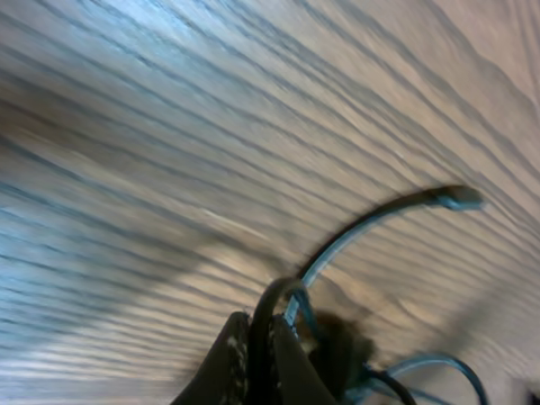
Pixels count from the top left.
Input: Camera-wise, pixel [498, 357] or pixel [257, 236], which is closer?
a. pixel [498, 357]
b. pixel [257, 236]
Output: b
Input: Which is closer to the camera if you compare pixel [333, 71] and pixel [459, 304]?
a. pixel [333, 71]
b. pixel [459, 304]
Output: a
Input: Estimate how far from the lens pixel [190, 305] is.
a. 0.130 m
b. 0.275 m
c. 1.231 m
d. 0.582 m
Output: a
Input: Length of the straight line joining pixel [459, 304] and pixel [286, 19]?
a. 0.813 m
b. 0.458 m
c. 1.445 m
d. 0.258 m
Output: d
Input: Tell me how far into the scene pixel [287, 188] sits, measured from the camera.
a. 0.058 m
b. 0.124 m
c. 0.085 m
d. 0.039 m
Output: b
